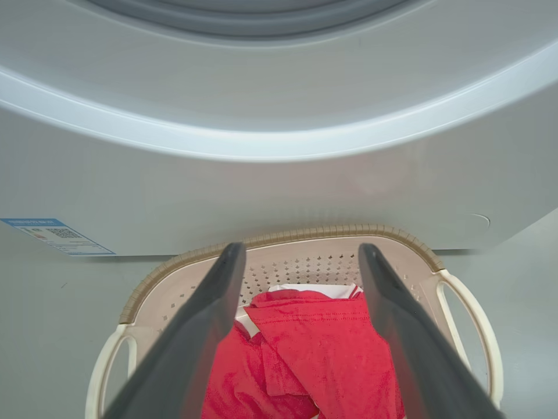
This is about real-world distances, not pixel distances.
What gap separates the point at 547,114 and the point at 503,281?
35.7cm

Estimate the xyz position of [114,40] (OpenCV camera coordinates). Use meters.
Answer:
(-0.091, -0.093, 0.167)

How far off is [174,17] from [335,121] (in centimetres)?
11.0

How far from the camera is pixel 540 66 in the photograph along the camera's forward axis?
138mm

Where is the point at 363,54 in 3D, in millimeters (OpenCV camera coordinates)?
(49, -90, 163)

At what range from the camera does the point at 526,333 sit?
1.234ft

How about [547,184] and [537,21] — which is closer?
[537,21]

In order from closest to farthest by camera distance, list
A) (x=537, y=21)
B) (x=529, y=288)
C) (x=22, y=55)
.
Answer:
(x=537, y=21), (x=22, y=55), (x=529, y=288)

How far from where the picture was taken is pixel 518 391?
0.337 m

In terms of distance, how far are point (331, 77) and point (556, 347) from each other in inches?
20.80

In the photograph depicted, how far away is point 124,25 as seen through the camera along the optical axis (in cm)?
16.3

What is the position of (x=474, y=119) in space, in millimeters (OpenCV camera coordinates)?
(120, -56, 164)

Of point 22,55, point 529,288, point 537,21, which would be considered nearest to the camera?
point 537,21

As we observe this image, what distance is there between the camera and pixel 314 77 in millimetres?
174

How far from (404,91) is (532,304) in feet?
1.503

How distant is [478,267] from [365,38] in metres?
0.418

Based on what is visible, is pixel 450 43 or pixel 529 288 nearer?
pixel 450 43

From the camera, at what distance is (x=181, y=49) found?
0.561 ft

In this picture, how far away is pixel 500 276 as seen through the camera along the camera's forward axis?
41.4cm

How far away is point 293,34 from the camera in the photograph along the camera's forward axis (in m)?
0.163

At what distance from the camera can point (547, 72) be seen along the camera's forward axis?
0.459 ft

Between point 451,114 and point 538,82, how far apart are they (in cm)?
4.8
